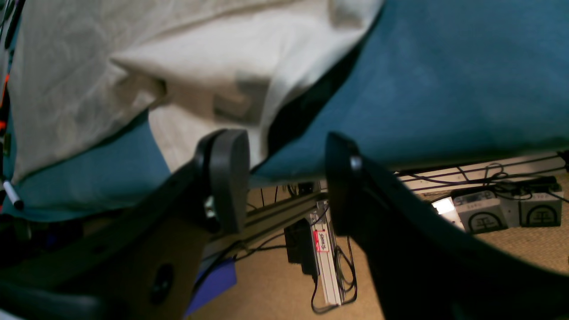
Find the distance between the surface at (x=281, y=39) and the camera.
1. 0.248 m
2. 0.128 m
2
Farther one, the surface at (x=217, y=29) or the surface at (x=171, y=104)?
1. the surface at (x=171, y=104)
2. the surface at (x=217, y=29)
1
0.07 m — is the surface at (x=458, y=36) closer than that to the camera?
1. No
2. Yes
1
Check which of the surface at (x=333, y=287) and the surface at (x=353, y=39) is farther from the camera.
1. the surface at (x=333, y=287)
2. the surface at (x=353, y=39)
1
Give me the range from the camera to the surface at (x=549, y=163).
1. 0.175 m
2. 0.260 m
3. 0.387 m
4. 0.576 m
4
